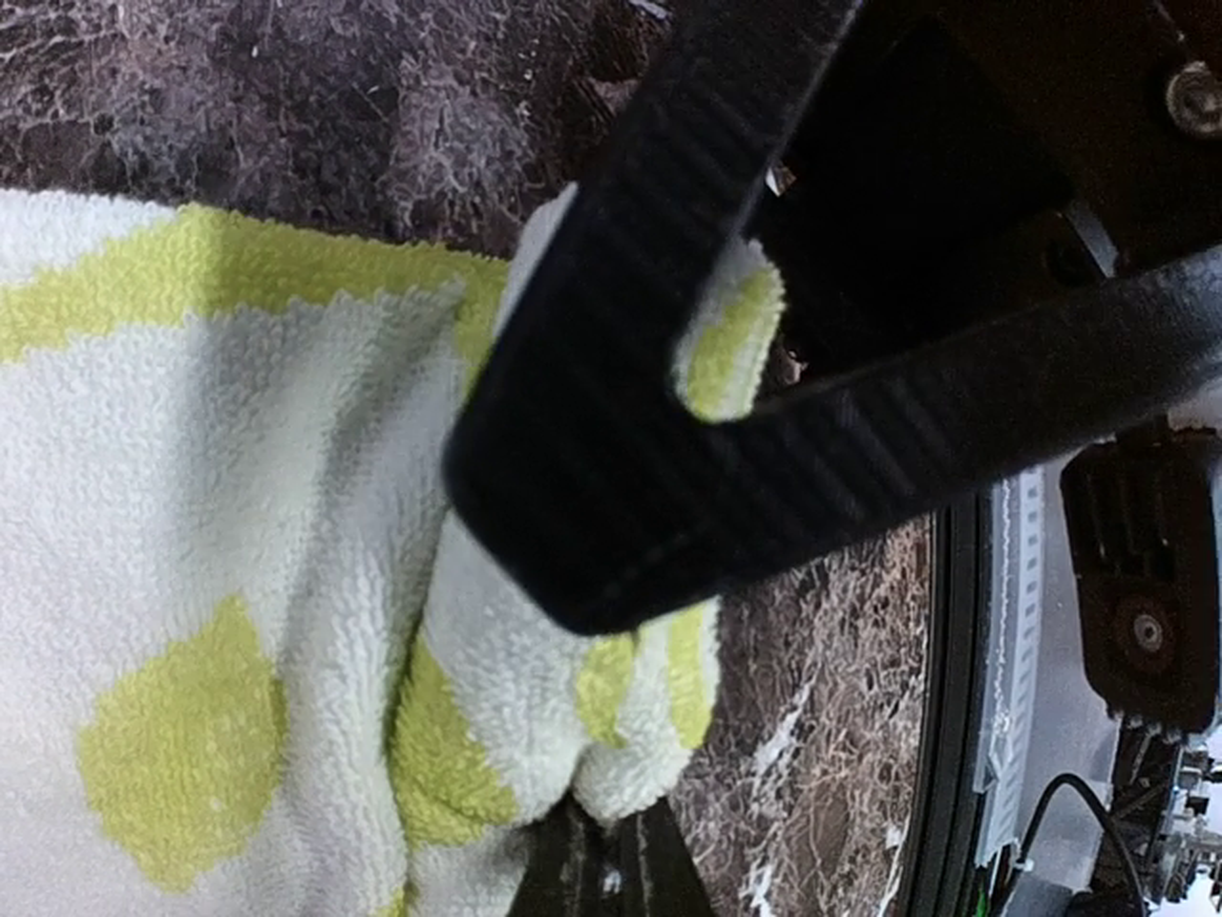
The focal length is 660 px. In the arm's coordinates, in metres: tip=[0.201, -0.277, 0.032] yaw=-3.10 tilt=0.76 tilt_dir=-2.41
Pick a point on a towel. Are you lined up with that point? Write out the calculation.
Towel: at (287, 702)
Spot straight below the gripper: (538, 763)
Gap right in the picture ≈ -0.044 m
Gap up in the picture ≈ 0.021 m
Picture right, in the arm's axes = (cos(yaw), sin(yaw)) = (cos(-3.10), sin(-3.10)) = (-0.999, -0.042)
Picture up, in the arm's axes = (-sin(yaw), cos(yaw)) = (0.042, -0.999)
Move = gap right × picture right + gap up × picture up = -0.044 × (-0.999, -0.042) + 0.021 × (0.042, -0.999) = (0.045, -0.019) m
Goal = tip + move = (0.201, -0.277) + (0.045, -0.019) = (0.246, -0.296) m
Distance to move = √(0.045² + (-0.019)²) = 0.049 m
Lined up (within 0.02 m)? 0.049 ≥ 0.02, so no
